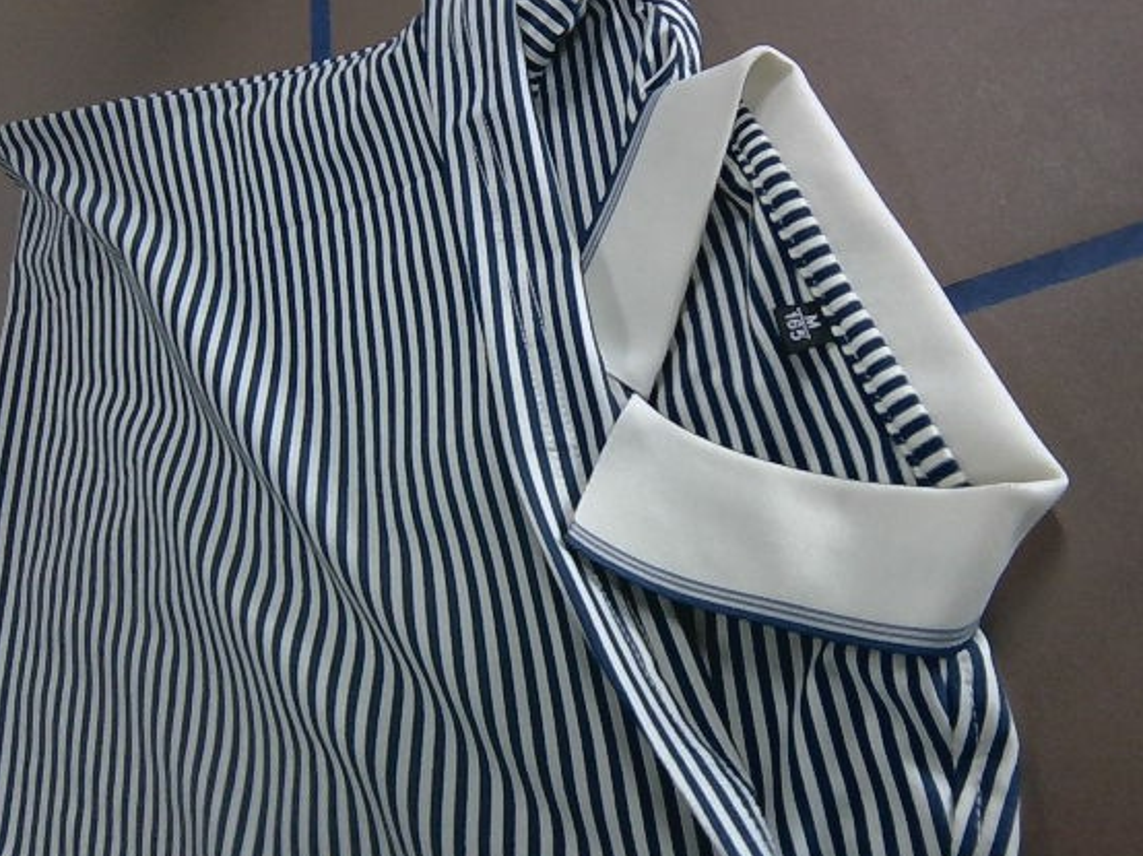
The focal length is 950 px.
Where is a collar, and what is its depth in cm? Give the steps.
Pixel: (727, 531)
Opposite edges: (571, 525), (937, 285)
Size in the image = sqrt((937 - 571)**2 + (525 - 285)**2) = 438 px
Real size ~ 12.0 cm
Depth = focal length * real size / size in the image = 950 * 12.0 / 438 = 26.0 cm
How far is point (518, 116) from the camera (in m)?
0.33
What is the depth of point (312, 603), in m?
0.29
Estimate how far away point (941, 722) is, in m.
0.22
